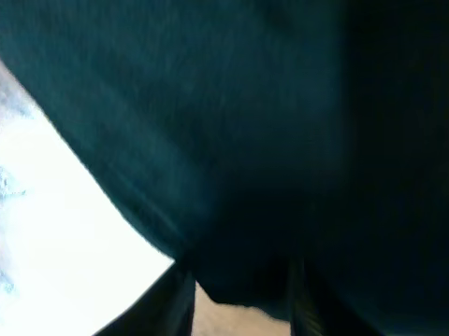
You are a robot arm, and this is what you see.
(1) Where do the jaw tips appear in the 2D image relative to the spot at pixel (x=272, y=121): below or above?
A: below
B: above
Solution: A: below
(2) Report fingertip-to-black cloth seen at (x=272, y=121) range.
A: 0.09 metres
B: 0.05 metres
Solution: B: 0.05 metres
